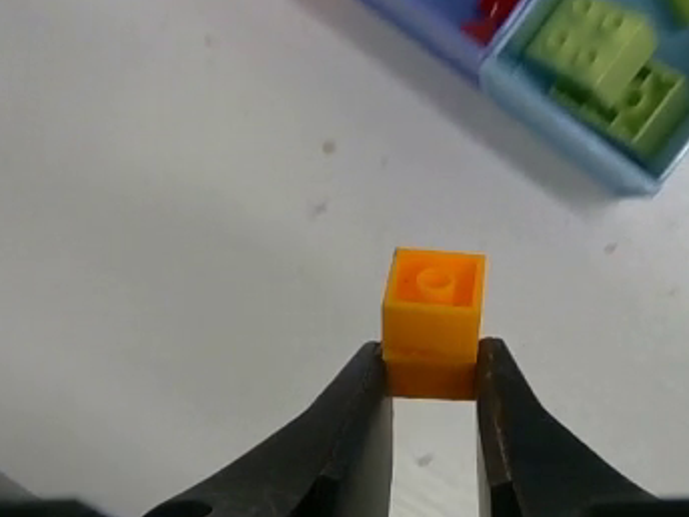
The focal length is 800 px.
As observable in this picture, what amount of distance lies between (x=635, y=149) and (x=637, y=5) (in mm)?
69

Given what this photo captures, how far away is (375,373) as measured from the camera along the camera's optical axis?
0.410 ft

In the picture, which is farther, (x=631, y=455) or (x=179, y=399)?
(x=179, y=399)

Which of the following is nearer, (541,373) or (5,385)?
(541,373)

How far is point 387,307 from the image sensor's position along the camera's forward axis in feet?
0.434

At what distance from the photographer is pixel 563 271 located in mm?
331

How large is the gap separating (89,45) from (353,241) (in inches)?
5.69

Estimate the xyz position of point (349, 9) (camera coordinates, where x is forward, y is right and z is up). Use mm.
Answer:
(343, 3, 107)

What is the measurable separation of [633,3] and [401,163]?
119 millimetres

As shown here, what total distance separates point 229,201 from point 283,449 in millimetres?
270

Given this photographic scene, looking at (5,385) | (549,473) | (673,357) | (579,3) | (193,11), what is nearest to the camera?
(549,473)

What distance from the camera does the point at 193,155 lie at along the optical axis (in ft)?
1.177

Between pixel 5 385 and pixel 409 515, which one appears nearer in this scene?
pixel 409 515

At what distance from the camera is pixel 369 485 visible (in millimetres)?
82

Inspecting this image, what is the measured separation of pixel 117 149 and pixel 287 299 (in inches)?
3.93

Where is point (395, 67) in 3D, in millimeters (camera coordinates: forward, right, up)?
(340, 22, 82)

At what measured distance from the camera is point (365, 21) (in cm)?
34.2

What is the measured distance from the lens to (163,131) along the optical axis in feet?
1.183

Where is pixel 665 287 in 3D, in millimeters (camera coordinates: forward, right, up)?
(324, 137, -13)

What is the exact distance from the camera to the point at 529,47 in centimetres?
30.3

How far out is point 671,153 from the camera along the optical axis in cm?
26.4

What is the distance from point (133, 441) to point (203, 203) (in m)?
0.112

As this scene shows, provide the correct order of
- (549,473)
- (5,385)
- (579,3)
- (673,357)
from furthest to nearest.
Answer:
(5,385), (673,357), (579,3), (549,473)
